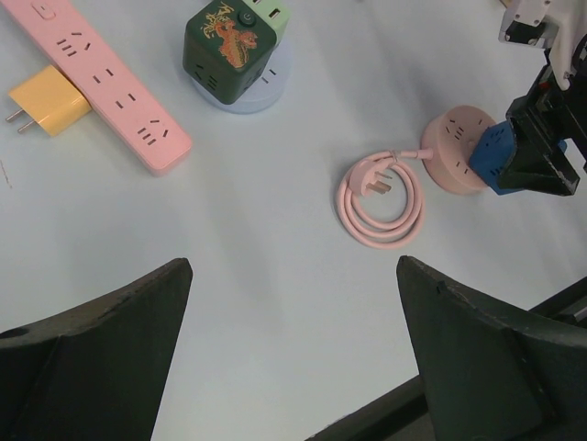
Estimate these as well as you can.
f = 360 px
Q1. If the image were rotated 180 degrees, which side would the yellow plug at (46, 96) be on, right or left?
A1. Right.

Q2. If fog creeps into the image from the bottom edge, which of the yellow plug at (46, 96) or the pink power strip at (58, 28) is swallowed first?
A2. The yellow plug.

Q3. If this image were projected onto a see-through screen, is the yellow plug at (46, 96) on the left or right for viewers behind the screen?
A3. Right.

